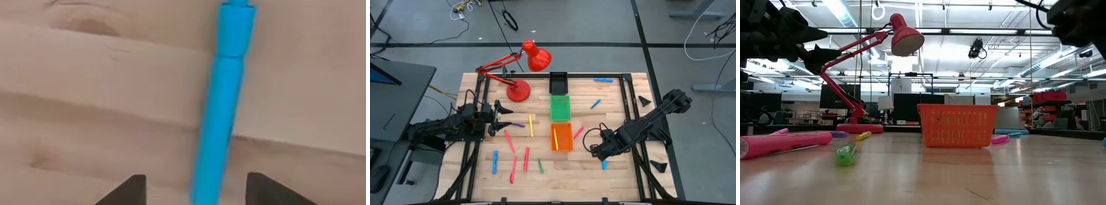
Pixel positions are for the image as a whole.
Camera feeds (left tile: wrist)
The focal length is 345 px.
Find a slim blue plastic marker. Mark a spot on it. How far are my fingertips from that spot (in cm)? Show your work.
Where the fingertips would meet: pixel (199, 187), depth ~ 10.9 cm
Slim blue plastic marker: pixel (219, 104), depth ~ 17.8 cm
Forward = object depth - fingertip depth = 17.8 - 10.9 = 6.9 cm
Right of the fingertips ~ 1.7 cm
Down from the fingertips ~ -3.2 cm
Total distance = sqrt(forward**2 + right**2 + down**2) = sqrt(6.9**2 + 1.7**2 + (-3.2)**2) = 7.8 cm
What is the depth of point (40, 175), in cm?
22.6
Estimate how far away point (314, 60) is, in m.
0.179
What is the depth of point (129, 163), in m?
0.215
